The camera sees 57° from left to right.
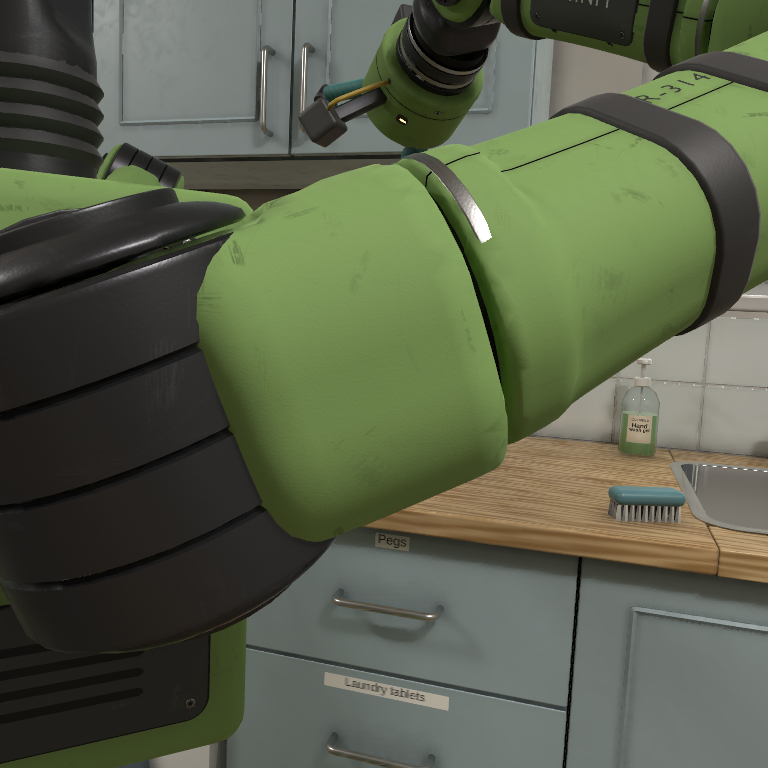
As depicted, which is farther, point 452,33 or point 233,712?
point 452,33

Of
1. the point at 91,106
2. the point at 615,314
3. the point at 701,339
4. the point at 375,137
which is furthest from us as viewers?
the point at 701,339

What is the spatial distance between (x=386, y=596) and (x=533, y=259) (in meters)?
0.788

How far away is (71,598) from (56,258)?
71mm

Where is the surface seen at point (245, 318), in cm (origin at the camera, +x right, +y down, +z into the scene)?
(-2.8, -1.3, 14.3)

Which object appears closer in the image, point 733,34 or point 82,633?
point 82,633

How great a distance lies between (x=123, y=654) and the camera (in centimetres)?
26.8

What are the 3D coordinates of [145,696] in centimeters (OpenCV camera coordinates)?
(-9.2, 12.0, 27.4)

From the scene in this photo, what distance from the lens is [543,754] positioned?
0.854m

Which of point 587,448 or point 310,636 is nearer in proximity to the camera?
point 310,636

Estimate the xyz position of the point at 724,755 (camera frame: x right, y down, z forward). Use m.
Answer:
(0.379, 0.413, 0.794)

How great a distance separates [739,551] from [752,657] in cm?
13.0

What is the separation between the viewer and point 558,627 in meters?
0.836

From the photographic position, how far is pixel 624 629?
81.4 centimetres

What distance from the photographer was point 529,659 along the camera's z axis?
84.9 centimetres

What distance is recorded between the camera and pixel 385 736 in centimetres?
91.3

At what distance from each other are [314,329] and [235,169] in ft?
4.091

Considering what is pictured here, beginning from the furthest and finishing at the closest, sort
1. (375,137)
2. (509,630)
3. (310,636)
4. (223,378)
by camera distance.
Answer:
1. (375,137)
2. (310,636)
3. (509,630)
4. (223,378)

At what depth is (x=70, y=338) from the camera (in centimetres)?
13.5

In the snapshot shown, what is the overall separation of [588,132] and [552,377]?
0.076m

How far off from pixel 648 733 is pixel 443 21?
77.2 centimetres

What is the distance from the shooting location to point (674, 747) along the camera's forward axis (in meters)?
0.809

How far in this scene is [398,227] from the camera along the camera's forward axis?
0.152 metres
